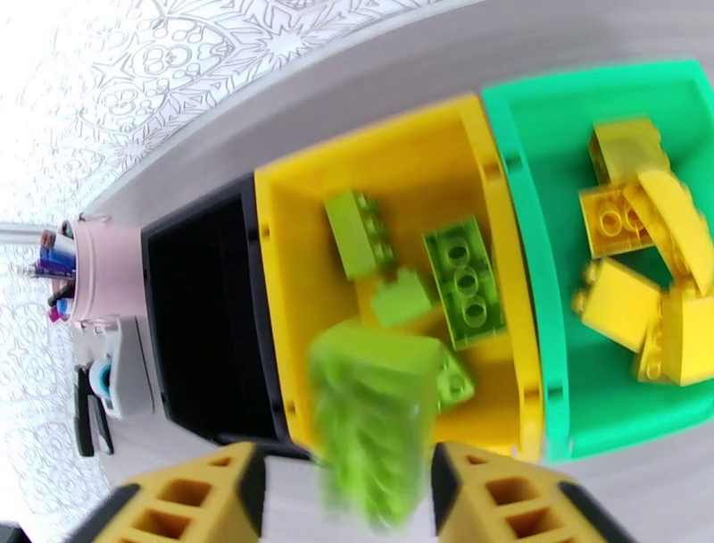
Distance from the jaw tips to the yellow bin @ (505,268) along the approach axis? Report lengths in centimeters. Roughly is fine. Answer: 6 centimeters
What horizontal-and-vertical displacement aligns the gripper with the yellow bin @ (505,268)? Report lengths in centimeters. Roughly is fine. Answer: right by 5 centimeters; up by 3 centimeters
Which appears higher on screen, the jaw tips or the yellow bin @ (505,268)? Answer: the yellow bin @ (505,268)
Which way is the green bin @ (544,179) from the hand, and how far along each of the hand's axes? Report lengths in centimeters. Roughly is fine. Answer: right by 11 centimeters; up by 5 centimeters; forward by 14 centimeters
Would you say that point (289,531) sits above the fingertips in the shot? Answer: no
